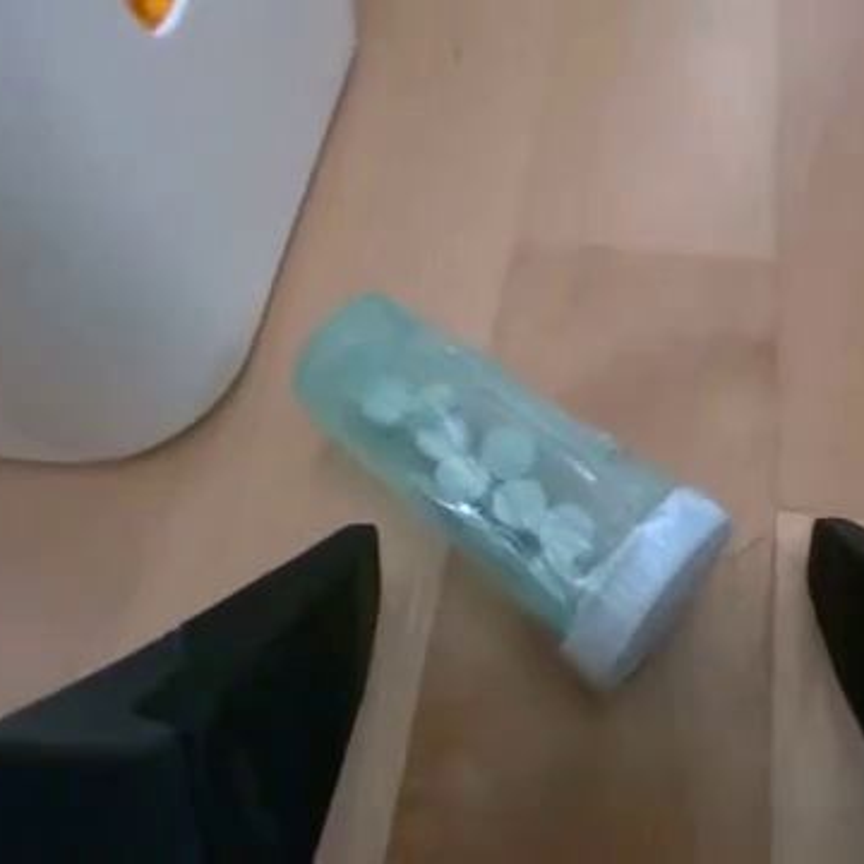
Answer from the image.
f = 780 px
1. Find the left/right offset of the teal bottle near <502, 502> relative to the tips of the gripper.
Approximately 15 mm left.
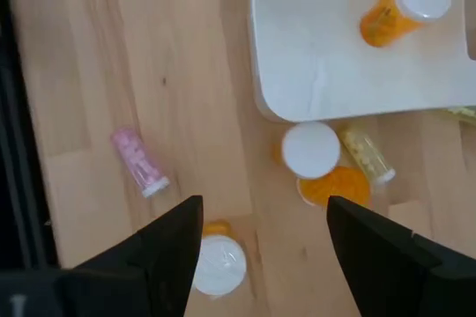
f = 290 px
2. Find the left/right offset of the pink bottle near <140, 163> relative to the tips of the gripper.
Approximately 104 mm left.
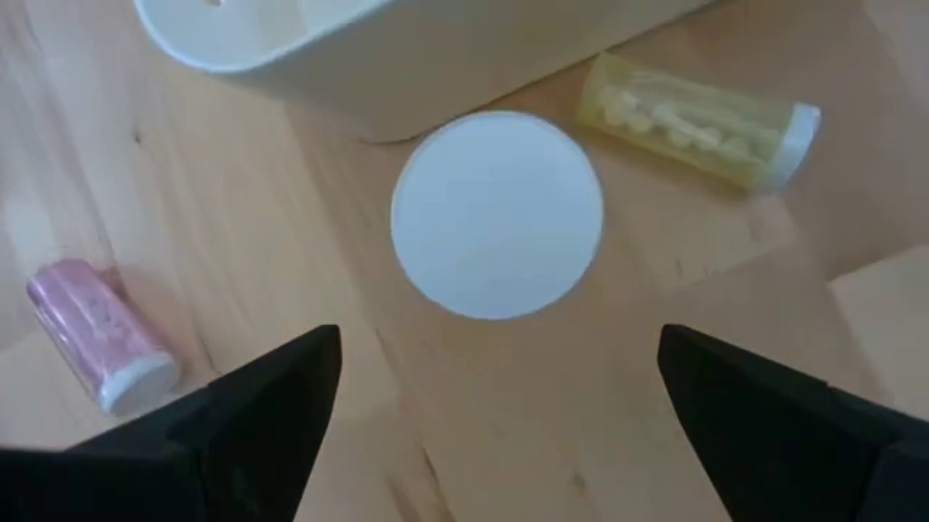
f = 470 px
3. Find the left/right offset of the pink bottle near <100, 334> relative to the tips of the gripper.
Approximately 146 mm left.
